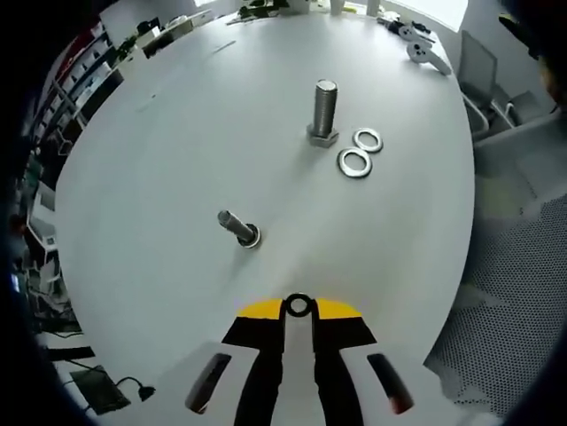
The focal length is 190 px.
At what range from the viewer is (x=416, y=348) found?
0.390ft

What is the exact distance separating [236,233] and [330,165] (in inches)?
4.32

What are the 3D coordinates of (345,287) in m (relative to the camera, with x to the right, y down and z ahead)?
(0.042, 0.058, 0.143)

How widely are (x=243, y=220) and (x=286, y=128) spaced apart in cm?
11.1

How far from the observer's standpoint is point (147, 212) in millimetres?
170

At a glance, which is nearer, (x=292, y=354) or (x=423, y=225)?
(x=292, y=354)

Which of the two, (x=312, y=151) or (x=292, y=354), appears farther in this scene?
(x=312, y=151)

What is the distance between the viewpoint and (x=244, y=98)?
0.702ft

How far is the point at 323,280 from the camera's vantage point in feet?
0.48

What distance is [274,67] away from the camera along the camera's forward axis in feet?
0.78

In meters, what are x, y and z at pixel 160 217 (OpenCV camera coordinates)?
(-0.147, 0.001, 0.168)

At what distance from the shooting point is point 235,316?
13.9cm

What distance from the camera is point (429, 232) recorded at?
152 mm

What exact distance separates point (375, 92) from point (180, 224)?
0.30 meters

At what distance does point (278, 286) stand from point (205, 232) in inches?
3.27

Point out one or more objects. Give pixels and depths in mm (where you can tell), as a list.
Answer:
- small metal washer (299, 306)
- thick bolt (325, 109): 140 mm
- grey mesh chair (518, 293)
- white table (177, 151): 193 mm
- thin threaded stud (237, 226): 114 mm

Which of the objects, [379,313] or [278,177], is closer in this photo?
[379,313]

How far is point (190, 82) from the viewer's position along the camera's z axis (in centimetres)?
24.8
